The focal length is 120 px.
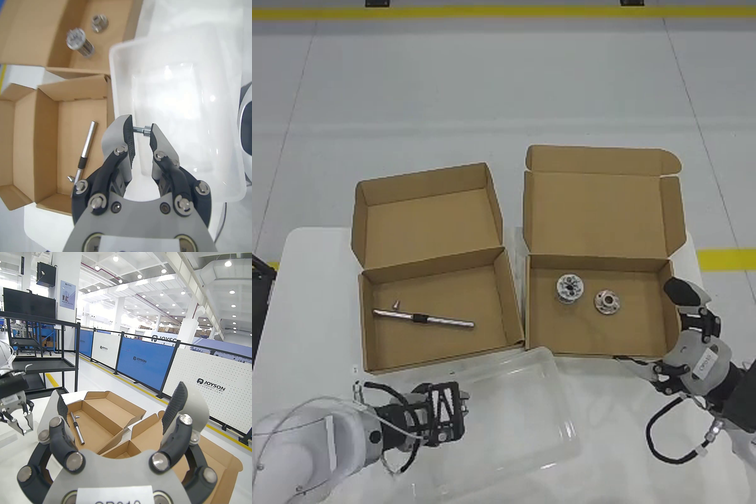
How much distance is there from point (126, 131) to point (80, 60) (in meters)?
0.335

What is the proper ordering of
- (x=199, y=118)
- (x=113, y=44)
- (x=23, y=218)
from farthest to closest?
(x=23, y=218) → (x=113, y=44) → (x=199, y=118)

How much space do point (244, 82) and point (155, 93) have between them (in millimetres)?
527

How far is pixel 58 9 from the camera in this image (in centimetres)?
30.3

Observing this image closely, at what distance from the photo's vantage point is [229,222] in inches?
26.55

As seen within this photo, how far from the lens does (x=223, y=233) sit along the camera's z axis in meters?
0.680

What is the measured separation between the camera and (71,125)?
369 mm

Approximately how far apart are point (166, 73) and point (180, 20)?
150 mm

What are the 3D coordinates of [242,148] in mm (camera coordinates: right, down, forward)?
(509, 99, 455)

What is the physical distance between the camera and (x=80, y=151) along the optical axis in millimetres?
352

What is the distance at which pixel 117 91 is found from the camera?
8.97 inches

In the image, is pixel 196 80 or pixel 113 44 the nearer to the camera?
pixel 196 80

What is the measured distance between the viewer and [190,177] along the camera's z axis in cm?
7.8

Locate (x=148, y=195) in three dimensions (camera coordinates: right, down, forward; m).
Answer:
(0.056, 0.168, 0.279)

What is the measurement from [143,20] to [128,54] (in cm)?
16.4

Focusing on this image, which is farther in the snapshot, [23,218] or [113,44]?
[23,218]

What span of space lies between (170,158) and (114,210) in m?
0.053

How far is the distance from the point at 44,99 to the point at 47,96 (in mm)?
16

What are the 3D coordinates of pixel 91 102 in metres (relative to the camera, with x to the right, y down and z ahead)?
(-0.103, -0.069, 0.351)

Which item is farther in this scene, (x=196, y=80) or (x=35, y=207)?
(x=35, y=207)

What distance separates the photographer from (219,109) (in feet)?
0.782

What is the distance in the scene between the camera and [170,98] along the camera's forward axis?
0.274 m

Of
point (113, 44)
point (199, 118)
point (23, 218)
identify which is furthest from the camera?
point (23, 218)
